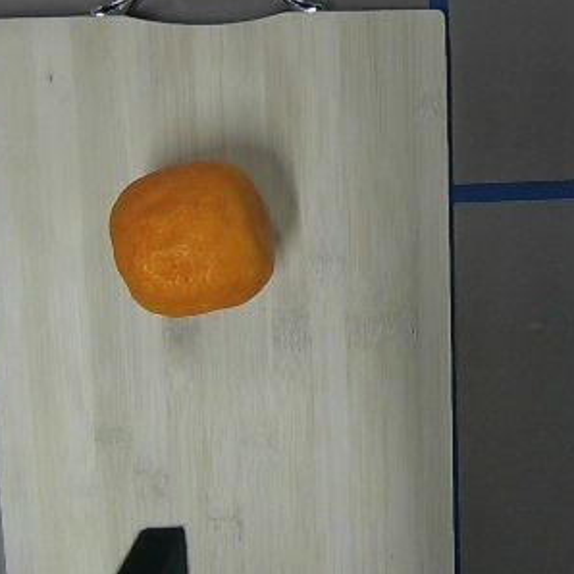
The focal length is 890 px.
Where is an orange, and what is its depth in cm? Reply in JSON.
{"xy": [191, 234], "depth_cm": 40.2}
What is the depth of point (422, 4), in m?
0.451
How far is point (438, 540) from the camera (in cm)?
48.4
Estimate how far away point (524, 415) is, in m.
0.484
